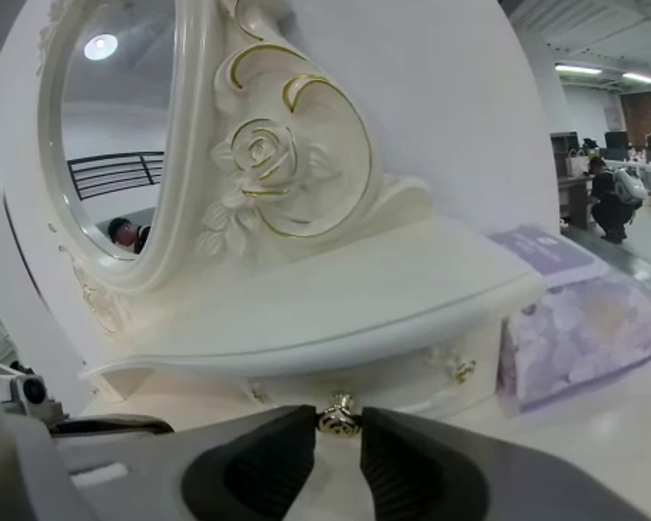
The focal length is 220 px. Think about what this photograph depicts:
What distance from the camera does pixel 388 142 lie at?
7.11 inches

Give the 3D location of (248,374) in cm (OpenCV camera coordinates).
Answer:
(-3.6, 5.0, 8.5)

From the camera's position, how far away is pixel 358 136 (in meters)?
0.161

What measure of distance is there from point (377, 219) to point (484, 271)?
117 millimetres

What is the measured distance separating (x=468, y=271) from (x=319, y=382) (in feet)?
0.308

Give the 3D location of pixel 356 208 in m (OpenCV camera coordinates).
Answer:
(0.026, -0.044, 0.180)

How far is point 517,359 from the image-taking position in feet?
0.244

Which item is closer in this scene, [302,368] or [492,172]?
[302,368]

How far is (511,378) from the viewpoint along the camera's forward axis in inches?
3.18

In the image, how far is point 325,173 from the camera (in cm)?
17.9

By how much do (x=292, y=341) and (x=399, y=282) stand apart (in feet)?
0.170

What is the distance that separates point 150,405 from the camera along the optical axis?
9.34 inches

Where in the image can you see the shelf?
(308, 299)

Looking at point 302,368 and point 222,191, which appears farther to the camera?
point 222,191

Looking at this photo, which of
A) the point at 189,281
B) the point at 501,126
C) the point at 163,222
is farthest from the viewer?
the point at 189,281

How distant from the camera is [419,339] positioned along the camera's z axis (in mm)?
63

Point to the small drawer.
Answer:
[417, 372]

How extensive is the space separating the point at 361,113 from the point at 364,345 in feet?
0.543

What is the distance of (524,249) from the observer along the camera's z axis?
0.120m
